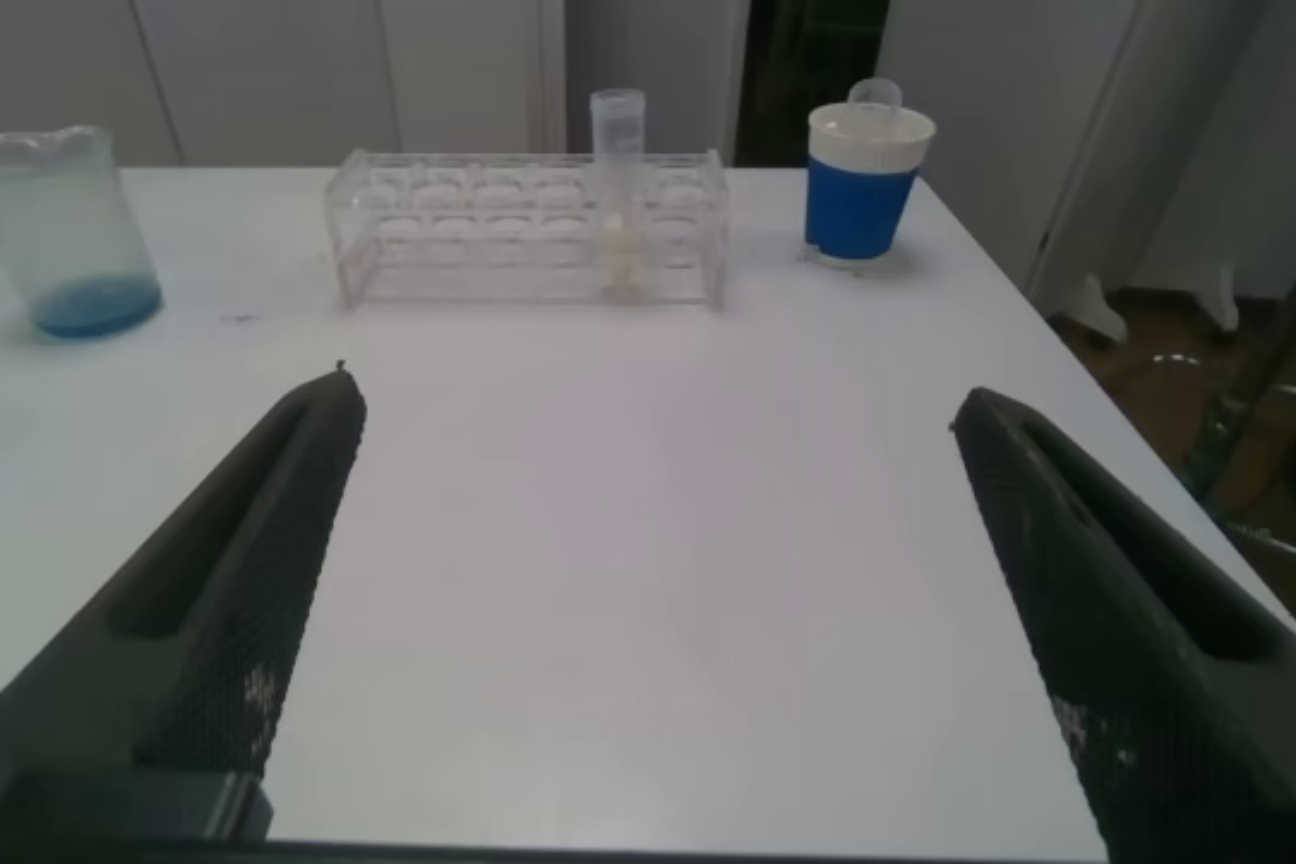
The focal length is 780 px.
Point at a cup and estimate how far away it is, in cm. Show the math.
Position in the image: (870, 135)
Edges: (820, 259), (888, 82)
Size in pixels = √((888 − 820)² + (259 − 82)²) = 190 px
Actual size ≈ 11.8 cm
Distance from the camera = focal length × actual size / size in pixels = 780 × 11.8 / 190 = 48.4 cm
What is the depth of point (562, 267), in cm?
49.8
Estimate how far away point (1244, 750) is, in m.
0.065
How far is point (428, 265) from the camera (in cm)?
50.7
